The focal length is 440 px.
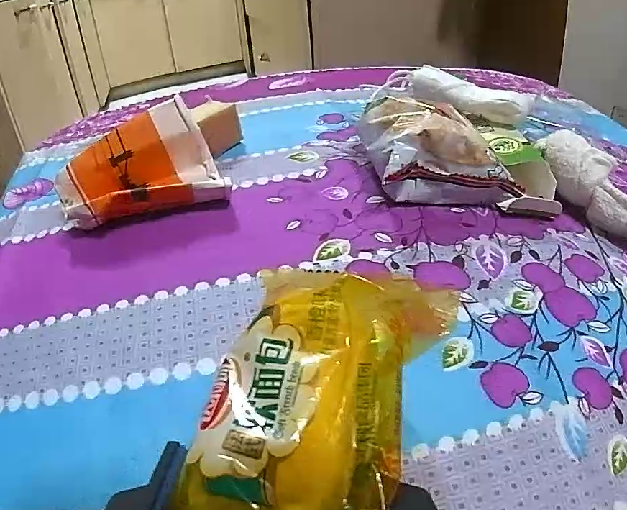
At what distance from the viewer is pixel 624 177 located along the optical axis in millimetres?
284

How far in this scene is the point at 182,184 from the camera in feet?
0.729

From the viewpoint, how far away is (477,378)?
14.4 cm

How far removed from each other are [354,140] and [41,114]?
4.358 feet

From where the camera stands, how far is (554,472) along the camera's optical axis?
0.113 m

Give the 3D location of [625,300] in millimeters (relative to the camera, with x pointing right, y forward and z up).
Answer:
(152, 176, -13)

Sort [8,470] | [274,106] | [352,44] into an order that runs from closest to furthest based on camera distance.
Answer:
[8,470], [274,106], [352,44]

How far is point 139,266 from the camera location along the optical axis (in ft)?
0.638

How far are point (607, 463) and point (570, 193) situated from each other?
16.0 centimetres

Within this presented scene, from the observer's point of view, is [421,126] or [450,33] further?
[450,33]

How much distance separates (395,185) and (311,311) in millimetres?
126

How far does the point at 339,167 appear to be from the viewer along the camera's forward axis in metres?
0.261

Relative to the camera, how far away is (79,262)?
0.656 ft

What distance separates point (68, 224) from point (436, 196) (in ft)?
0.671

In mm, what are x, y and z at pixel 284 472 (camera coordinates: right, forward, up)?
(-6, 83, -44)

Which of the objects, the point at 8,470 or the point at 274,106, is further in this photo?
the point at 274,106

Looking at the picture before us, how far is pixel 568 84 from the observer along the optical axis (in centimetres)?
100.8

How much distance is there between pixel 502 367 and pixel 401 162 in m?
0.107

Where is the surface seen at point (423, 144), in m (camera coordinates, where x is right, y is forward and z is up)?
(0.054, 0.211, 0.056)

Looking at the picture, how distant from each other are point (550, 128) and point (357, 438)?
0.362m

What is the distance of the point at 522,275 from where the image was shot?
187 mm

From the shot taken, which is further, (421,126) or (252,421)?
(421,126)

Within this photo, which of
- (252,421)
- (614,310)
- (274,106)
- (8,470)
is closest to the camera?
(252,421)
